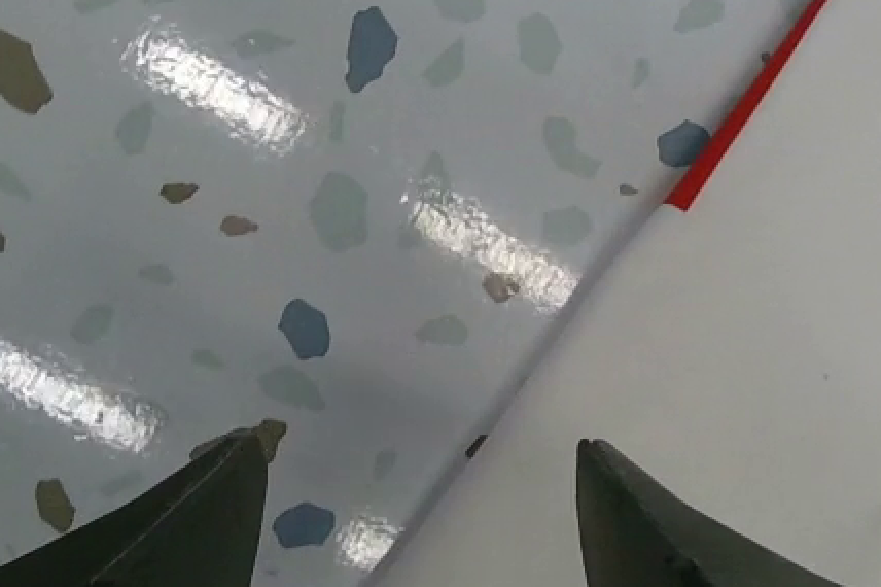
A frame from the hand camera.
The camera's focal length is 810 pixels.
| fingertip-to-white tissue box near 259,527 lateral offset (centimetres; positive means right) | Not in the image |
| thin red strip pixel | 762,83 |
